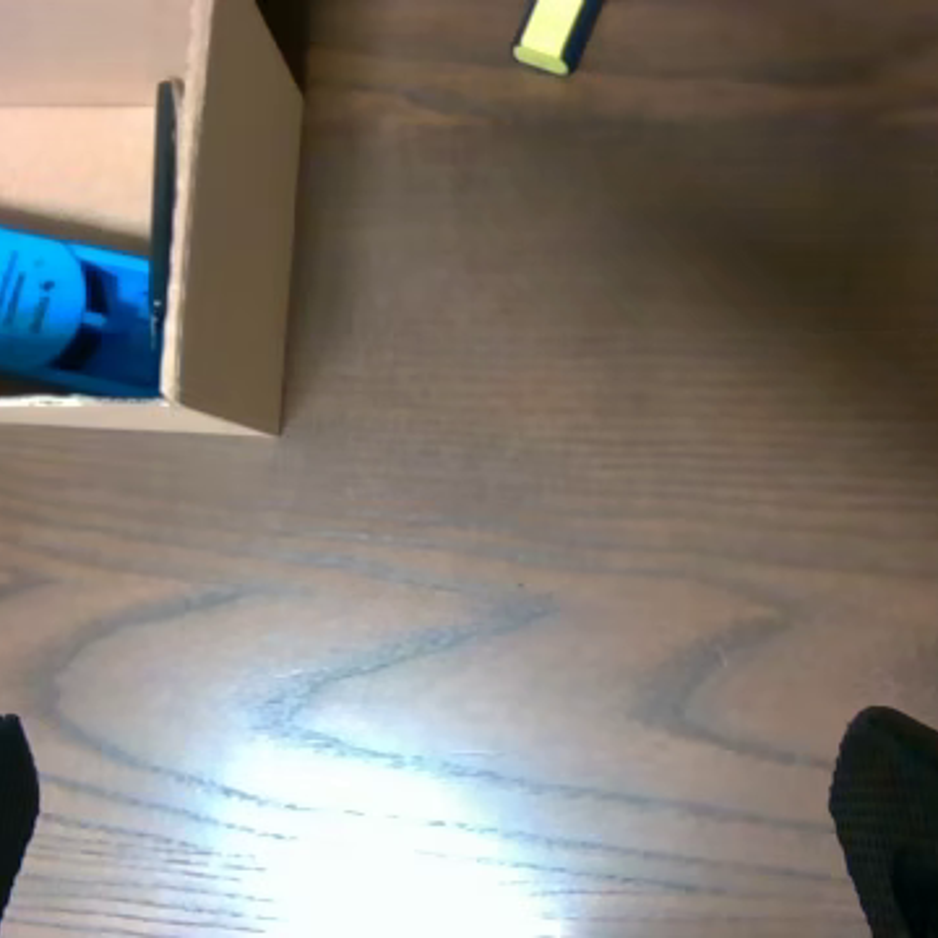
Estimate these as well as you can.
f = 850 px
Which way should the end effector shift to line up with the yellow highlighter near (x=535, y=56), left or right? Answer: The answer is right.
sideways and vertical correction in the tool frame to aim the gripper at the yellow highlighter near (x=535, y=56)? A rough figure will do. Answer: Move the gripper 0.04 m right and 0.08 m up.
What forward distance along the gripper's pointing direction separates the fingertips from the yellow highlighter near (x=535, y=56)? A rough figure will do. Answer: 0.27 m more.
